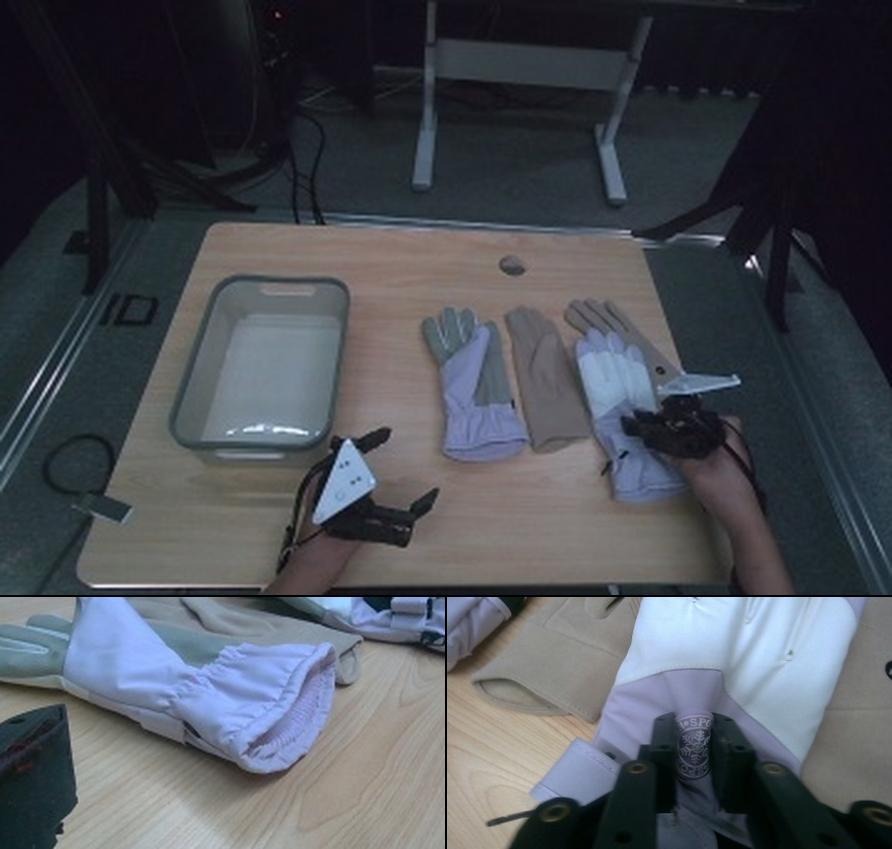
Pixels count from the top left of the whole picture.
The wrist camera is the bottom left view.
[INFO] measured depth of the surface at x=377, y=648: 32 centimeters
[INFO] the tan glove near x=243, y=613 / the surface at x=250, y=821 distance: 21 centimeters
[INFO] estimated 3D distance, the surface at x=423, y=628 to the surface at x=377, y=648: 4 centimeters
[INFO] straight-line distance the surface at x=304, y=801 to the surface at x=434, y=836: 6 centimeters
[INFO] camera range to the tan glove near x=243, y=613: 34 centimeters
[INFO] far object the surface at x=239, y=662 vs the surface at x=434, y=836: The surface at x=239, y=662
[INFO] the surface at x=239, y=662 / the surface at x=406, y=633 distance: 19 centimeters
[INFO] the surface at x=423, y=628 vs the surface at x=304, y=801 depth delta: 13 centimeters
